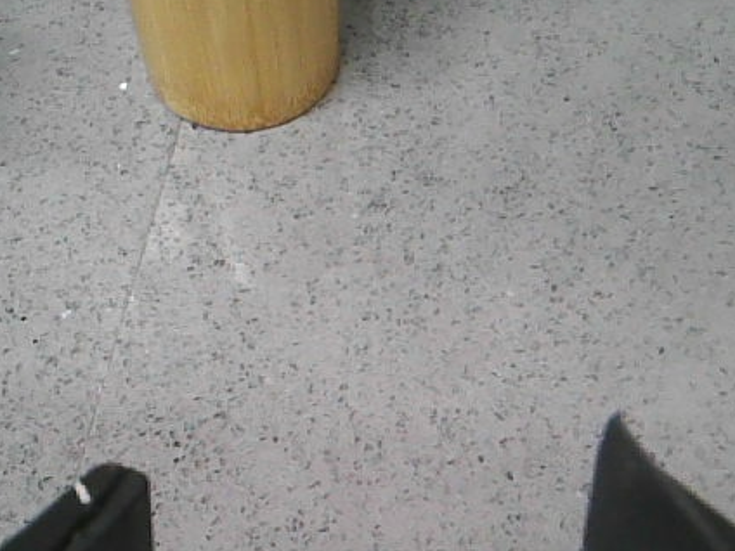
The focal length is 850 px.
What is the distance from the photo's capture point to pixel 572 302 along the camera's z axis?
0.30 metres

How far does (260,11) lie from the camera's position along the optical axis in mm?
294

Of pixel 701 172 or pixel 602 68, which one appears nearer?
pixel 701 172

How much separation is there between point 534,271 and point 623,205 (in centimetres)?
4.6

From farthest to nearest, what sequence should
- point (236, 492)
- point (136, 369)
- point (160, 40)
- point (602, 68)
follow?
point (602, 68), point (160, 40), point (136, 369), point (236, 492)

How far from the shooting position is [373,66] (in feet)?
1.19

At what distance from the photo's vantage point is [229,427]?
0.915ft

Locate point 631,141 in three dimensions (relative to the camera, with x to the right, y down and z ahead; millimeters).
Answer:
(104, -53, 342)

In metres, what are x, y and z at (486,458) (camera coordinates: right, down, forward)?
(0.038, 0.059, 0.274)

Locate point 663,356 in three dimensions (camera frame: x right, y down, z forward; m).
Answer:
(0.100, 0.027, 0.293)

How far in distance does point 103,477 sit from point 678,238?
0.26 meters

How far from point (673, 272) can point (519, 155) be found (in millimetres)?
74

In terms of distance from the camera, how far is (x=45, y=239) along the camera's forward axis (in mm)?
317

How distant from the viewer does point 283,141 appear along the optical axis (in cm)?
34.1

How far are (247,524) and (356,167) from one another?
0.14 m

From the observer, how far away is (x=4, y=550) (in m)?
0.09

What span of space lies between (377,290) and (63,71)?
0.557 feet

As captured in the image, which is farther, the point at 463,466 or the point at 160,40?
the point at 160,40

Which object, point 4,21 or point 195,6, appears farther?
point 4,21

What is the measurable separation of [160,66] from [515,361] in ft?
0.57

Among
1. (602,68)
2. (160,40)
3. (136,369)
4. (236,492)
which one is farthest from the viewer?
(602,68)

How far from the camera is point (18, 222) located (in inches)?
12.63

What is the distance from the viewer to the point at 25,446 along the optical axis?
27.5 centimetres
